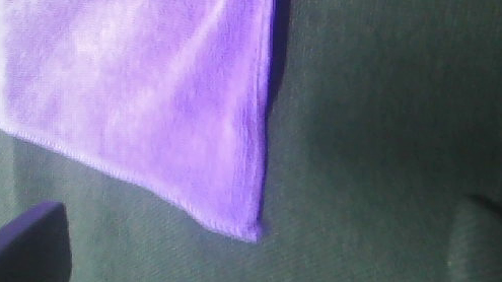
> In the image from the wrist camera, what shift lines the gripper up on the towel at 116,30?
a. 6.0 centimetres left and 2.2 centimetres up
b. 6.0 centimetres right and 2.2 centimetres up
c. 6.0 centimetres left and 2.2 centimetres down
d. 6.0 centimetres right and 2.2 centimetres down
a
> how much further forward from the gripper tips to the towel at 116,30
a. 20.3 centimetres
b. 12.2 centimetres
b
